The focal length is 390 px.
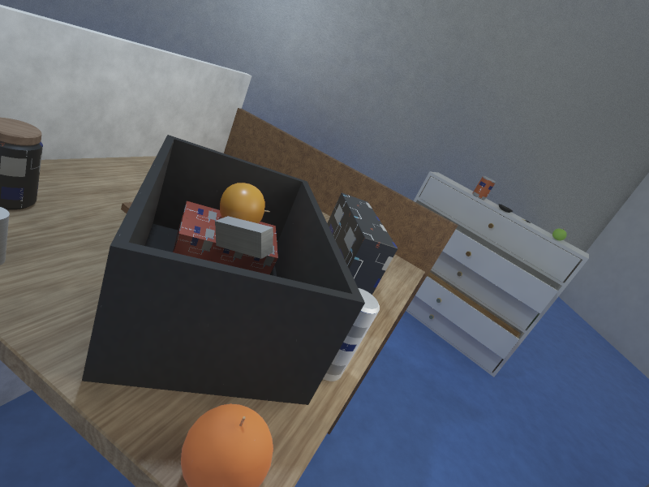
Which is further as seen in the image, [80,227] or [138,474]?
[80,227]

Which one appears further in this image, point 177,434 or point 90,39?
point 90,39

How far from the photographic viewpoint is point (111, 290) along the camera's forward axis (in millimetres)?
363

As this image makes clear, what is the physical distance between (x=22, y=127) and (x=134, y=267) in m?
0.402

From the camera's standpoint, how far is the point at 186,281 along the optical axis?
37.4 cm

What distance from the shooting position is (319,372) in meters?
0.476

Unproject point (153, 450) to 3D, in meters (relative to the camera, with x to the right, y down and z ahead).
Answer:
(-0.165, 0.200, 0.376)

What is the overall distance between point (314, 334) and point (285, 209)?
36.8cm

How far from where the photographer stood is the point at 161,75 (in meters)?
0.901

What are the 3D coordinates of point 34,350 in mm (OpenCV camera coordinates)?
(-310, 114, 415)

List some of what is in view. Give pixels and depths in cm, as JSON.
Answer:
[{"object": "block", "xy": [244, 237], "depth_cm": 57.9}]

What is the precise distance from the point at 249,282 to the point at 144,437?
7.22 inches

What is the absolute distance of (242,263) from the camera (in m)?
0.653

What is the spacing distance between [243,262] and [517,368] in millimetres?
2207

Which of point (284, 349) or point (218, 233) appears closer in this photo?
point (284, 349)

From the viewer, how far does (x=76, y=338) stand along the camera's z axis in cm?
44.9

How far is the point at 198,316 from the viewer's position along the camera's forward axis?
39.8 centimetres

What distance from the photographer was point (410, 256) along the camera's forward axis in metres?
1.085
